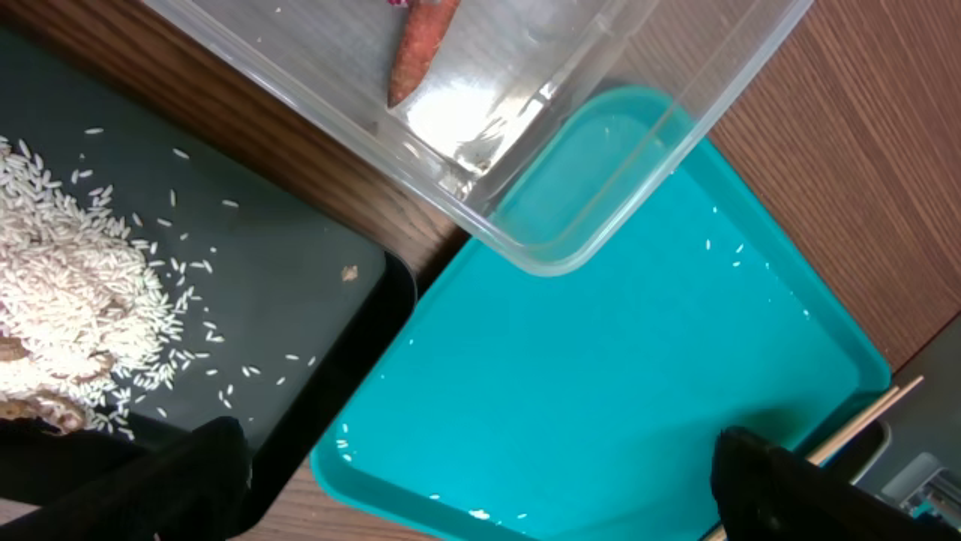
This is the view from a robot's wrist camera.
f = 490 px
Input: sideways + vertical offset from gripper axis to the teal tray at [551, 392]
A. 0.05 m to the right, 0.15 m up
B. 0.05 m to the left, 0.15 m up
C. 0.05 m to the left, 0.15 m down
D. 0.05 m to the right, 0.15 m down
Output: D
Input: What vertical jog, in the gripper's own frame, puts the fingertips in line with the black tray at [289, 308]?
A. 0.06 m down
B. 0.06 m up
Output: A
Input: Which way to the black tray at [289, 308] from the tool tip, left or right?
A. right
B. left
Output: B
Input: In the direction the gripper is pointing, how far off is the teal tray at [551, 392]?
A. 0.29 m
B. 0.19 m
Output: B
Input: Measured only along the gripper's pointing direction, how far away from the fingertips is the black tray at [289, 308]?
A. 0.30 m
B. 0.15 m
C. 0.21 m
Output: B
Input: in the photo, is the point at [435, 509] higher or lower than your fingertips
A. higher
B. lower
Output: B
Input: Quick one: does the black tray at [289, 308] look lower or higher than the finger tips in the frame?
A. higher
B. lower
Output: A
